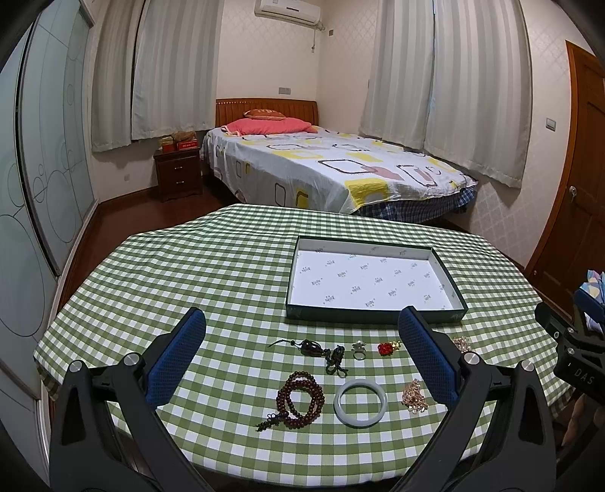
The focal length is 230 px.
Find the distance between point (172, 343) and the checked tablecloth near (189, 284). In inches, please. A rough figure will do. Answer: About 15 inches.
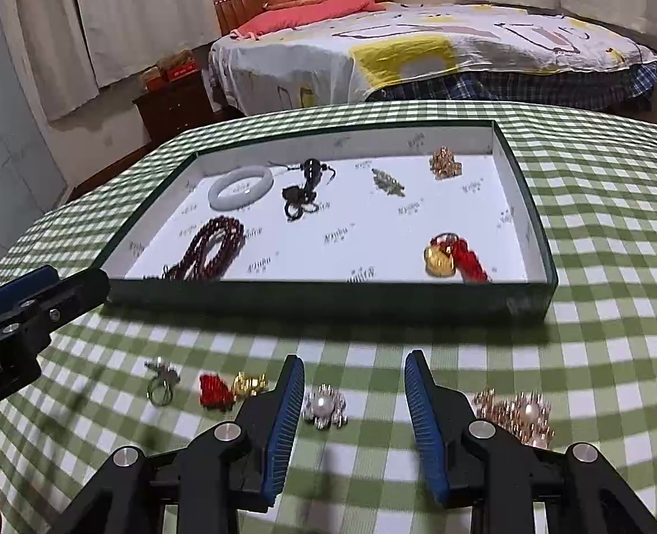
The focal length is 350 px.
Find the distance between point (422, 66) and point (108, 192). In inches, please. A rough figure will do. Answer: About 24 inches.
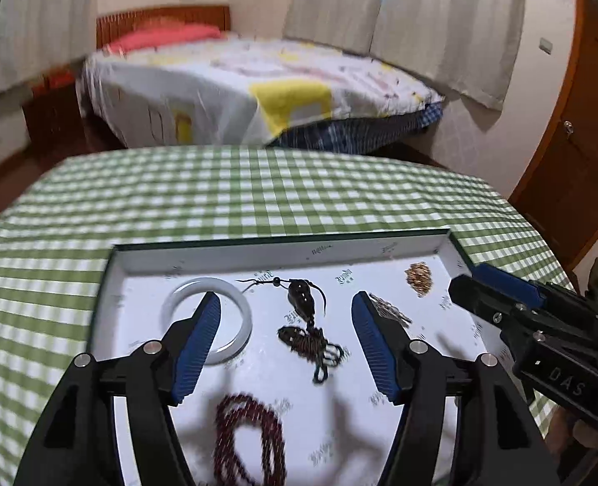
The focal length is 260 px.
Find the distance between point (136, 244) and the dark gourd-shaped pendant near (301, 293). In inches, please. A rough figure will do. Answer: About 5 inches.
